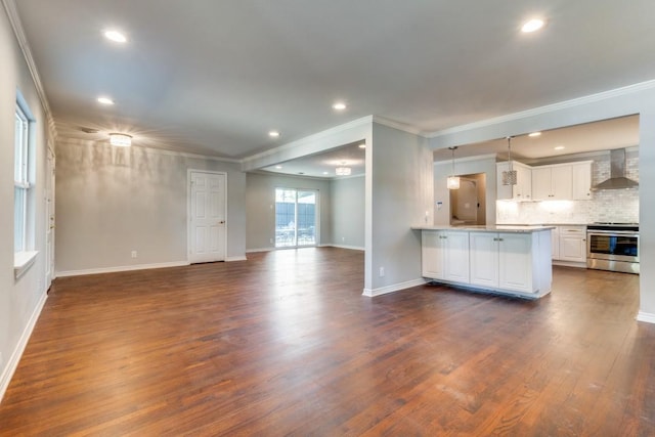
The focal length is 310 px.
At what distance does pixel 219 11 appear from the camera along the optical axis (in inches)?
83.8

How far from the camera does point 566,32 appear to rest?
2.34 metres

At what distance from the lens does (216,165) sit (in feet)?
24.5

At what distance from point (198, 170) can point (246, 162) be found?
3.70ft

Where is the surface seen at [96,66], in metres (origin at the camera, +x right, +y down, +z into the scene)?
(-2.16, -1.42, 2.93)

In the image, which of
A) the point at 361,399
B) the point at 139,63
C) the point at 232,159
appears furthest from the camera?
the point at 232,159

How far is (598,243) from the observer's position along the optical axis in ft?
20.4

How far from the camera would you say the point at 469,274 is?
4.61 m

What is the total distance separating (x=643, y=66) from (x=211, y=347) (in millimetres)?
4600

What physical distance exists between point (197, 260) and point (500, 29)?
6.87m

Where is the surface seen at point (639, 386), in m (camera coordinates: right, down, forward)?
(2.03, 1.09, 2.04)

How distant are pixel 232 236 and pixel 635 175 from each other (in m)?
8.70

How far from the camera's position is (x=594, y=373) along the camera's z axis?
221 centimetres

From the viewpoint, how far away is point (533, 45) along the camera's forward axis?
8.27 feet

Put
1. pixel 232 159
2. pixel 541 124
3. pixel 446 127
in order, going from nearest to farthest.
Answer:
pixel 541 124 < pixel 446 127 < pixel 232 159

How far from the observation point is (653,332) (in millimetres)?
2967

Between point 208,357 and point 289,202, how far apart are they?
823 centimetres

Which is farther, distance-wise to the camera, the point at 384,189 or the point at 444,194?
the point at 444,194

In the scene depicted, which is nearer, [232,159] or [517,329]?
[517,329]

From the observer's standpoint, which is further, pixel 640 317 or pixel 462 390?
pixel 640 317

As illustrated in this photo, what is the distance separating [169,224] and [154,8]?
5435 mm

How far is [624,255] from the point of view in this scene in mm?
5895

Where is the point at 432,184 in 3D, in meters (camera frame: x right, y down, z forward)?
(1.80, -0.58, 5.37)
